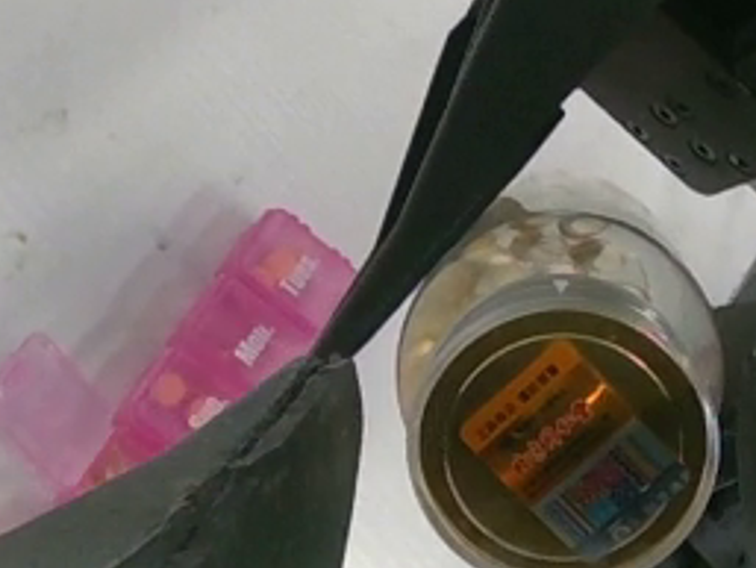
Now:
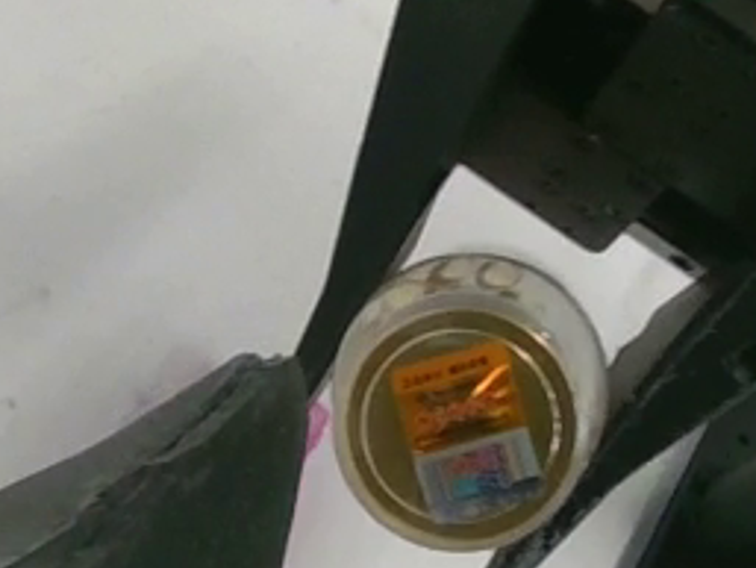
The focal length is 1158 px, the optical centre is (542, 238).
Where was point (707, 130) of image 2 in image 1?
out of view
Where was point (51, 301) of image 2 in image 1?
[69, 124]
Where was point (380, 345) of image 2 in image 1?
moved
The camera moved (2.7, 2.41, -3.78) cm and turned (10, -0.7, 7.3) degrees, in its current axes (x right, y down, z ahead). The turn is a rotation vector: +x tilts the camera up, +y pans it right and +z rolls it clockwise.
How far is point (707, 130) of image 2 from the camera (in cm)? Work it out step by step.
Match in image 1: out of view, so can't triangulate
Depth ≈ 20.5 cm
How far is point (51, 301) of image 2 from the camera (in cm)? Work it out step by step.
Match in image 1: (69, 124)
Lens distortion: small
Corrected for the turn = (69, 124) rotated by (-10, 0.7, -7.3) degrees = (86, 386)
Parallax in y = 386 - 301 = 85 px
Pixels from centre = 386 - 238 = 148 px
Depth = (focal length * move down - pixels from centre * move ahead) / parallax = (1158 * 2.41 - 148 * (-3.78)) / 85 = (2790.78 - (-559.44)) / 85 = 3350.22 / 85 = 39.4 cm
